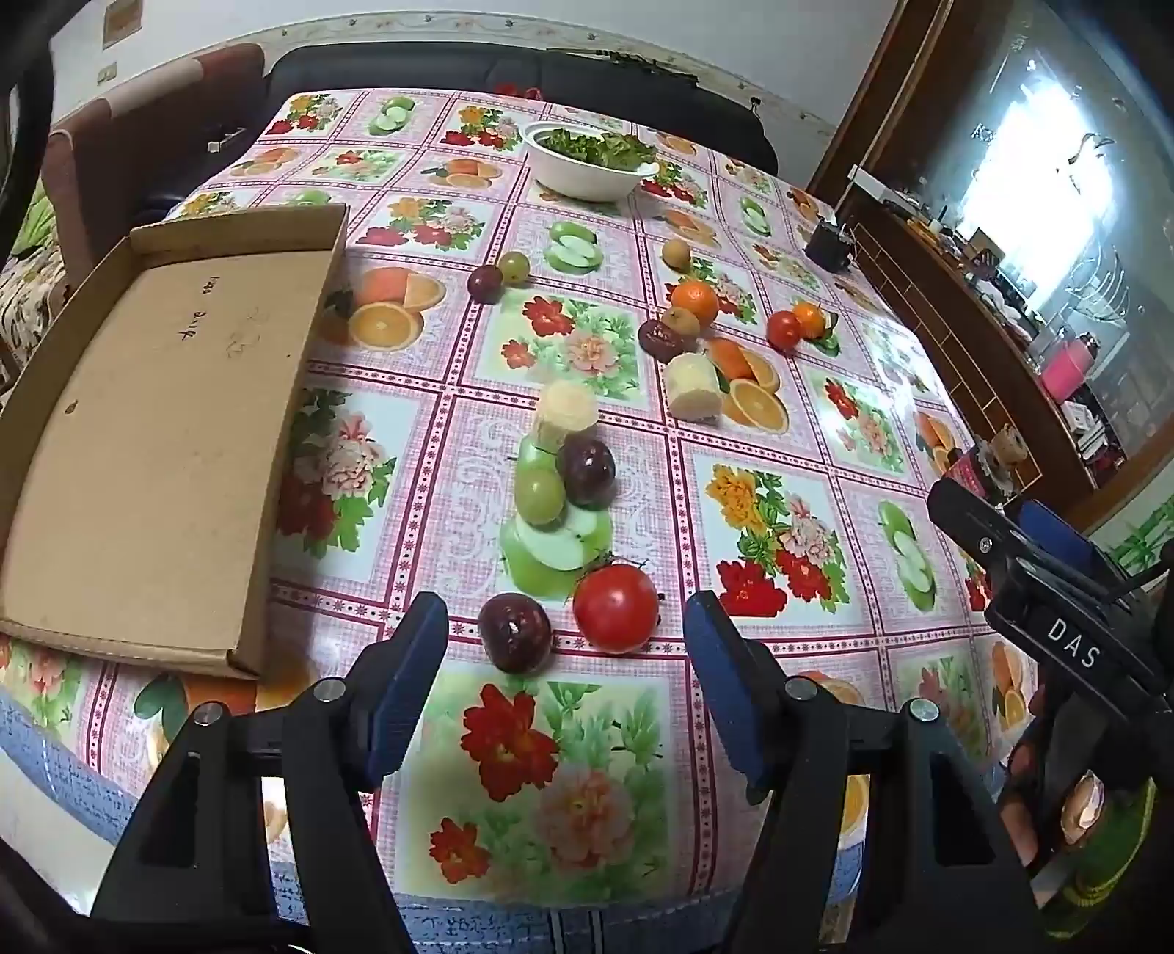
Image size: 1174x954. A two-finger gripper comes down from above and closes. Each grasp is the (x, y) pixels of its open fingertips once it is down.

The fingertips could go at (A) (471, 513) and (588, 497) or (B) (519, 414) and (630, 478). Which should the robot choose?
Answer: B

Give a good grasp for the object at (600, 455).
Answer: [[467, 482], [614, 423]]

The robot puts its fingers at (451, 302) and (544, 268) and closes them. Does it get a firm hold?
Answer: Yes

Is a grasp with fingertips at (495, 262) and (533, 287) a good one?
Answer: Yes

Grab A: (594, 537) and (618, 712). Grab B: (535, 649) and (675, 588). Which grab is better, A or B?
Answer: A

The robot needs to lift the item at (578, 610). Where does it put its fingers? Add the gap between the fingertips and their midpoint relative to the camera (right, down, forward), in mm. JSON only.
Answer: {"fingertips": [[554, 572], [659, 666]], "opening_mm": 56, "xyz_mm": [16, 53, 169]}

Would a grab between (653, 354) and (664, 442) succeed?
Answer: No

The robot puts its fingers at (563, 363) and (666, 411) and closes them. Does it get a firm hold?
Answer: No

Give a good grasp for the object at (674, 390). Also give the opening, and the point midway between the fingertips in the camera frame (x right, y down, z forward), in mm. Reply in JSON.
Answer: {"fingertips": [[637, 376], [733, 426]], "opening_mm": 65, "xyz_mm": [72, -47, 259]}

